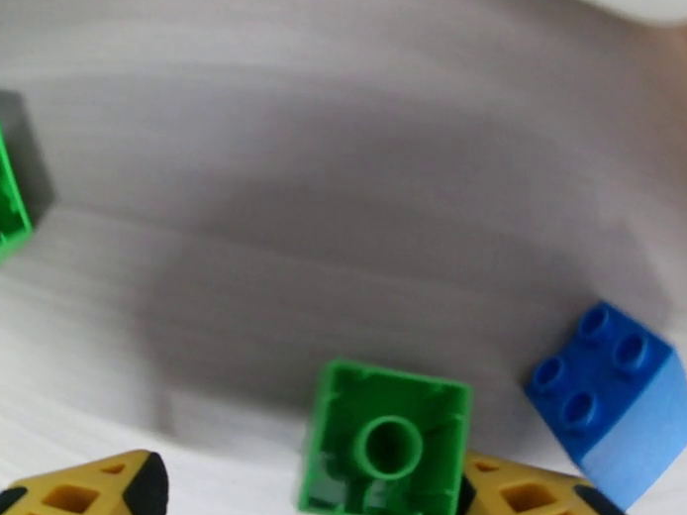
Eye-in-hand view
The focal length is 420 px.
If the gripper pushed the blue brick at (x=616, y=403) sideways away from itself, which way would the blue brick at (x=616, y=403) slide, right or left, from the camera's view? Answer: Right
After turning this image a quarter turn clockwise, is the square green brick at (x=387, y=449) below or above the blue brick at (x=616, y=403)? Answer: Above
